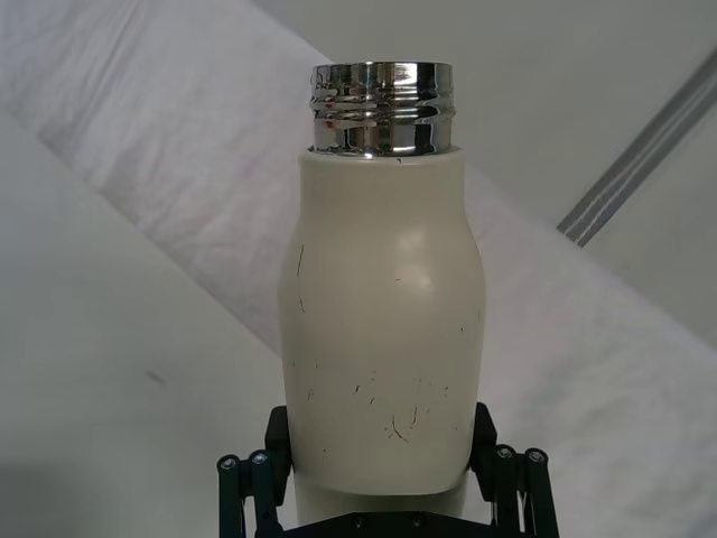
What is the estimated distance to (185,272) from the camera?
548 millimetres

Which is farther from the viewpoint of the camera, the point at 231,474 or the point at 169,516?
the point at 169,516

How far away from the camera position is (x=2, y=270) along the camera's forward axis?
36.4 cm

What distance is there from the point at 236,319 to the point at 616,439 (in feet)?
1.471

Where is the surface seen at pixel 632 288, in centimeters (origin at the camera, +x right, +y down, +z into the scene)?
(28.2, 1.3, 46.1)

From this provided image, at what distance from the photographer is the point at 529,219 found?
47.3 cm

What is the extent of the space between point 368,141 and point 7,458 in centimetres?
28.2

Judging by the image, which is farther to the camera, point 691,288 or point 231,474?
point 691,288

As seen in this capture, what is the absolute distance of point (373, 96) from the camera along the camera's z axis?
10.8 centimetres

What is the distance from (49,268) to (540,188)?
62.8 cm

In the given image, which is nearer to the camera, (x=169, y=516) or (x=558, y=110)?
(x=169, y=516)

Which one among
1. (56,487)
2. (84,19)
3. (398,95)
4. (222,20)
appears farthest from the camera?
(84,19)

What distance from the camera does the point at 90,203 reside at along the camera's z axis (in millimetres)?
543

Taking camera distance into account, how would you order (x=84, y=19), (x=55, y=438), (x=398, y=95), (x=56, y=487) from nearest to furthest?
(x=398, y=95), (x=56, y=487), (x=55, y=438), (x=84, y=19)

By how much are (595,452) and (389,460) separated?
450mm

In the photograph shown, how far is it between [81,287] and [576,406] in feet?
1.705

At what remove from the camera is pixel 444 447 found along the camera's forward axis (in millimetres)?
138

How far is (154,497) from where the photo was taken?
0.283 meters

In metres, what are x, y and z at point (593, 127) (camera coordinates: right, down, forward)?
(0.336, -0.218, 0.642)

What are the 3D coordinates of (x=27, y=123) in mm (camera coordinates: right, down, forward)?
(-492, -223, 639)

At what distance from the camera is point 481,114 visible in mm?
672

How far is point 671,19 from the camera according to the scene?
611mm

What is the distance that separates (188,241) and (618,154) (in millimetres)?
623
